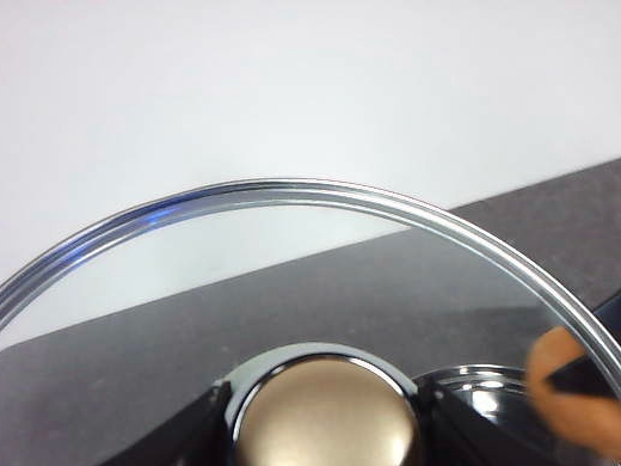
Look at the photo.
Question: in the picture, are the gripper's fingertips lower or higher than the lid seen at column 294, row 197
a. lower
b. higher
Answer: a

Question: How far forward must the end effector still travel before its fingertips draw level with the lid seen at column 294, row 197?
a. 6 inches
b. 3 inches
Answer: b

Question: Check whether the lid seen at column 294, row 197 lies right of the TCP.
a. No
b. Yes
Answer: a

